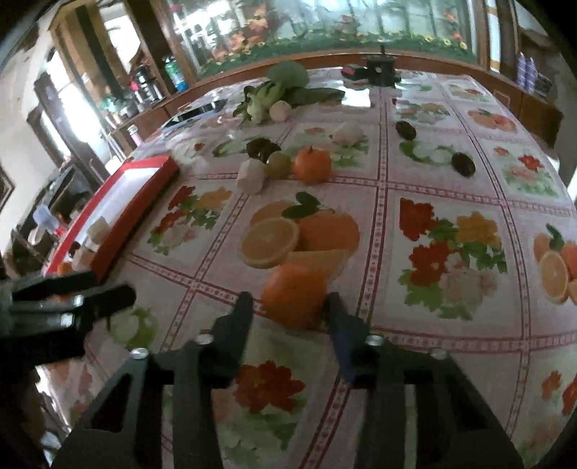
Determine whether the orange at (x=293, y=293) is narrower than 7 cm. Yes
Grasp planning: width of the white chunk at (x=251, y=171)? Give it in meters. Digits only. 0.024
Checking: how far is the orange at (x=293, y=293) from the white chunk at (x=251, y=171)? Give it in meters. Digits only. 0.121
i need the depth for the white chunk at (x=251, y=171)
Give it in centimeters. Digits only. 18.6
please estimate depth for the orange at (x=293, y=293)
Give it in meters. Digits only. 0.107
